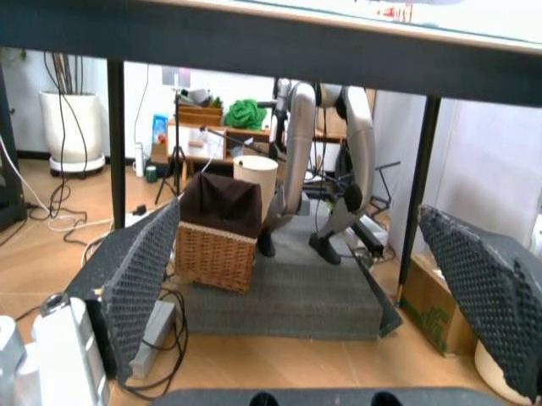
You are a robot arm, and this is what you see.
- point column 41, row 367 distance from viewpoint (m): 0.06
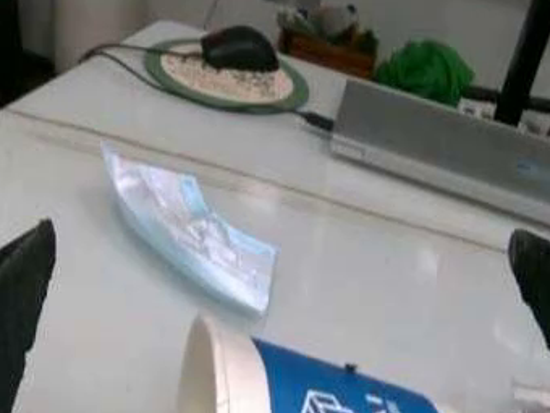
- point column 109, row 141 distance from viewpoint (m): 0.49
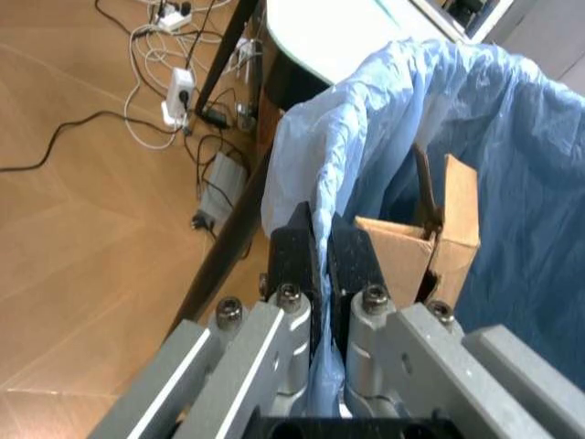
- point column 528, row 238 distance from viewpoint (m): 0.22
